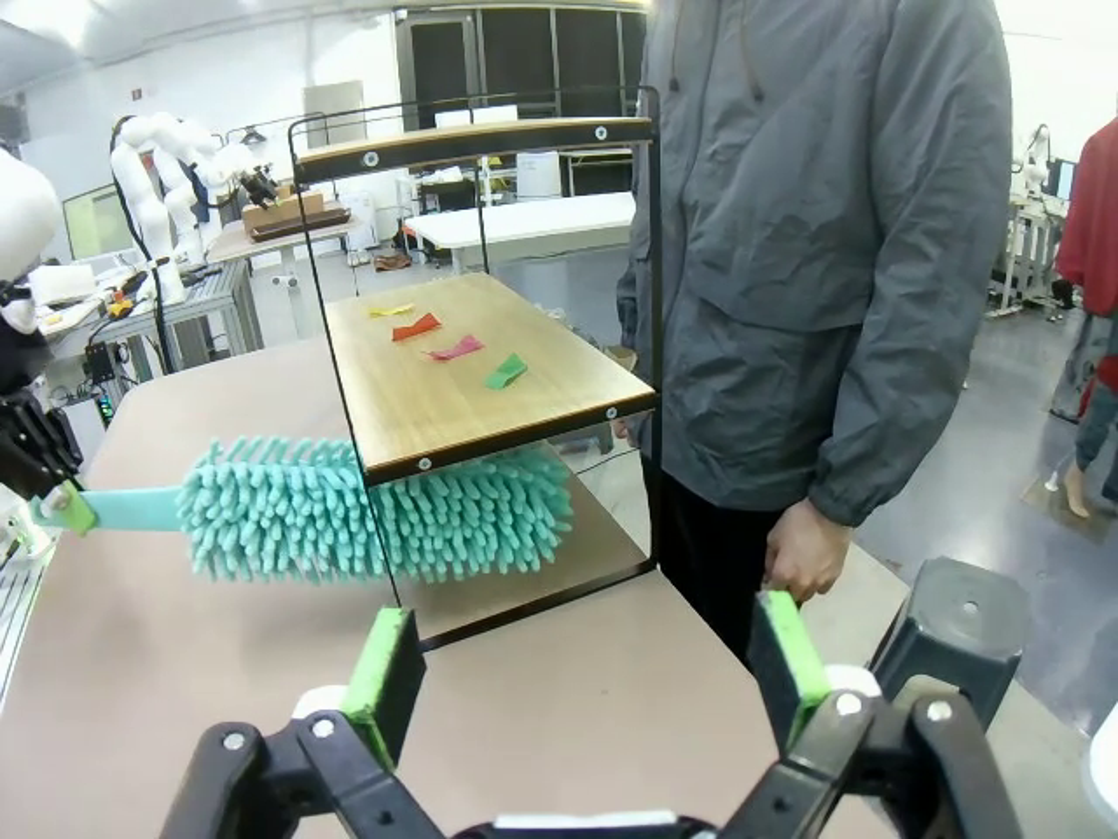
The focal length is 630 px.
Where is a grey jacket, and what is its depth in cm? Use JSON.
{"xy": [835, 152], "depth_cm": 41.8}
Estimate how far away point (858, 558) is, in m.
1.65
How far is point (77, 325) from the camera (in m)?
1.84
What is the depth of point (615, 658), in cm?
43.4
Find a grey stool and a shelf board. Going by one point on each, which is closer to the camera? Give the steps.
Grey stool: pixel (956, 633), depth ~ 90.4 cm
Shelf board: pixel (416, 409), depth ~ 43.5 cm
Depths: 43.5 < 90.4
Closer to the camera: shelf board
